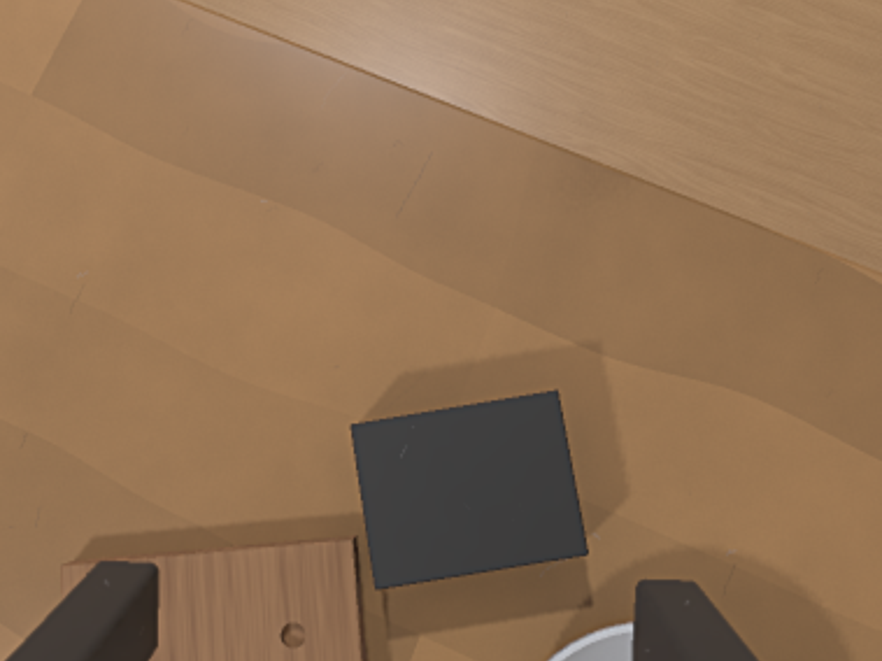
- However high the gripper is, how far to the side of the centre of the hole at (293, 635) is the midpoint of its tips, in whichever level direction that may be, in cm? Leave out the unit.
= 5.5
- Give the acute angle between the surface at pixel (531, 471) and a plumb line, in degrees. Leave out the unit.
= 90
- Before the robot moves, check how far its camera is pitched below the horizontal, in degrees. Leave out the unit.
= 84
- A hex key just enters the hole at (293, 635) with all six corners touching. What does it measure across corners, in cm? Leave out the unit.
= 0.9
